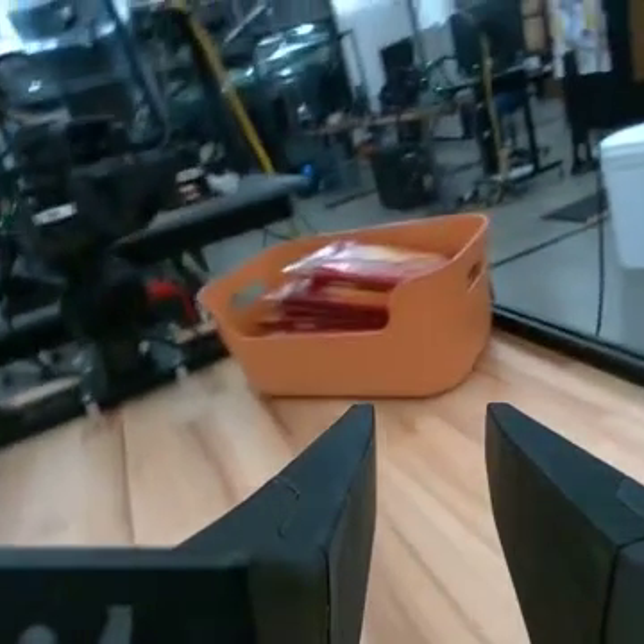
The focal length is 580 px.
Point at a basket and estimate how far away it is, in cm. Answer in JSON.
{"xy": [423, 349], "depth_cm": 49.0}
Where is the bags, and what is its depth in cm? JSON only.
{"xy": [342, 269], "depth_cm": 56.6}
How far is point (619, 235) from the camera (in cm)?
274.9
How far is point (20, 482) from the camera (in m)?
0.57
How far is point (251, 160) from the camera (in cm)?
139.1
